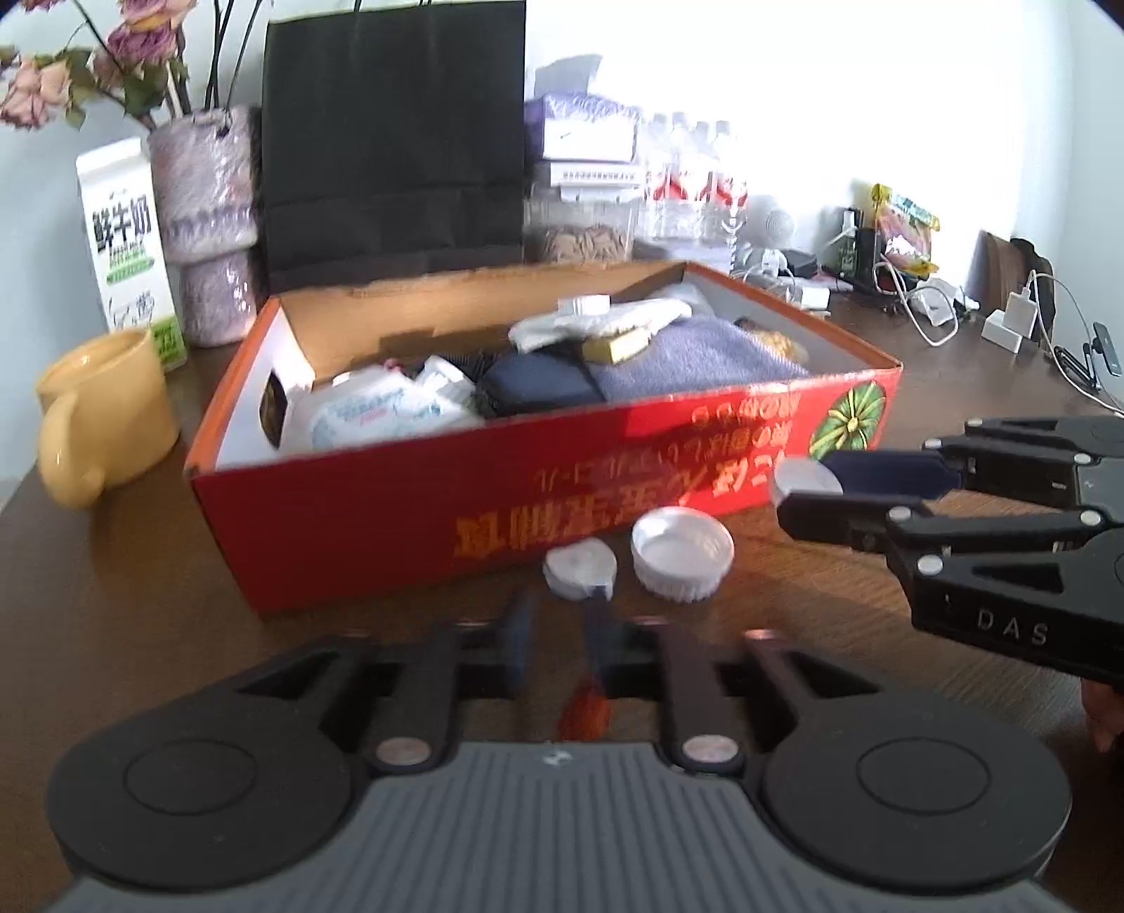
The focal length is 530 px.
To start with the leftmost of the two items in the image, which should the arm pick up, the yellow mug or the small white cap located at <579, 569>?
the yellow mug
From the camera's view, would pushing the yellow mug on its left side make it slide toward the small white cap located at <579, 569>?
yes
Should a rope on the black paper bag located at <392, 115> be pulled rightwards to centre it in the frame?
yes
